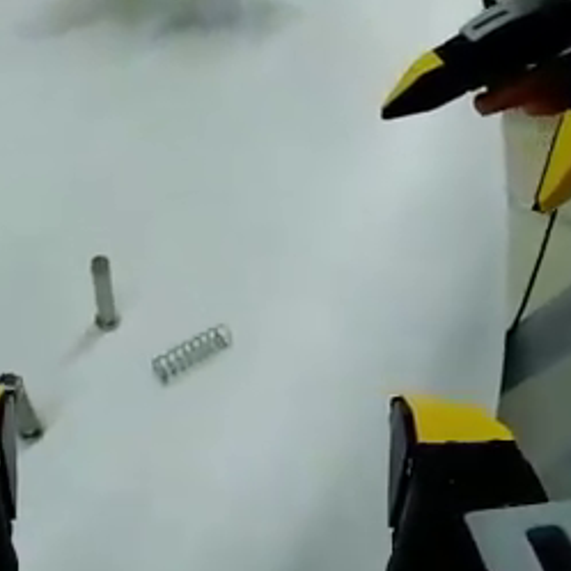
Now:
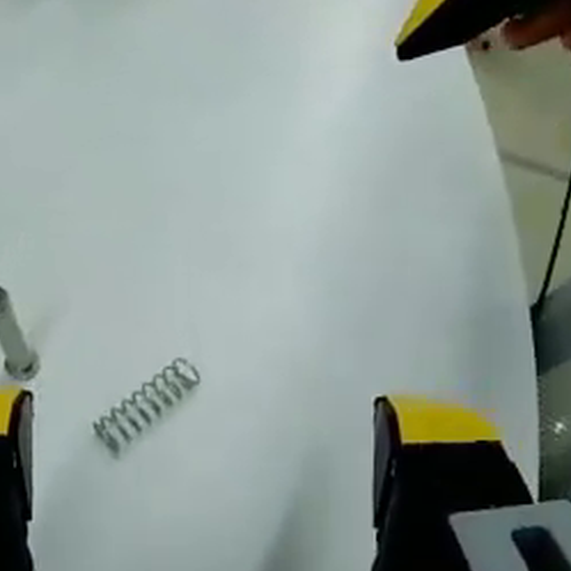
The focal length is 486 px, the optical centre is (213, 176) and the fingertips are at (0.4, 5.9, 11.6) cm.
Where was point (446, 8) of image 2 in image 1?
[419, 83]
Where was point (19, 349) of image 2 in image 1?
[108, 307]
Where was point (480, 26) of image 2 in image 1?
[446, 98]
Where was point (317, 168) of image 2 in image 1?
[352, 206]
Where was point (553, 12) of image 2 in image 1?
[516, 86]
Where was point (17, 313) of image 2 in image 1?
[112, 279]
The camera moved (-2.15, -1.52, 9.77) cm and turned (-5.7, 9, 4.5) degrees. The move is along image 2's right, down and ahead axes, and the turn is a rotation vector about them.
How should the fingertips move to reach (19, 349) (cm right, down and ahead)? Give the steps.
Same point in image 1: (108, 307)
Lens distortion: too large to triangulate
Estimated depth ≈ 18.7 cm
Right of the camera ≈ -8.3 cm
Down from the camera ≈ 7.4 cm
Offset = (right, down, depth) - fingertips = (-8.3, 7.4, 18.7) - (0.4, 5.9, 11.6) = (-8.7, 1.5, 7.1) cm
Between the fingers? no
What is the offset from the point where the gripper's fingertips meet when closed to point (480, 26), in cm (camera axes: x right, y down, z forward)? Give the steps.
Same point in image 1: (446, 98)
Lens distortion: too large to triangulate
Estimated depth ≈ 16.8 cm
Right of the camera ≈ 10.8 cm
Down from the camera ≈ -6.1 cm
Offset = (right, down, depth) - fingertips = (10.8, -6.1, 16.8) - (0.4, 5.9, 11.6) = (10.4, -12.0, 5.2) cm
Between the fingers? no
